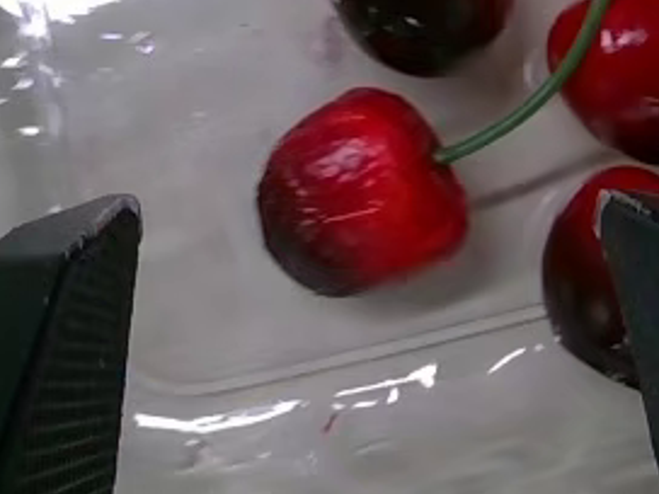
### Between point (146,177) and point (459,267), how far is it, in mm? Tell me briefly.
The real-world distance between point (459,267) and point (146,177) is approximately 57 mm.

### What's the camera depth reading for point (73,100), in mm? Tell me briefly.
The depth of point (73,100) is 168 mm.

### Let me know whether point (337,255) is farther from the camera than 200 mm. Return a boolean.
false

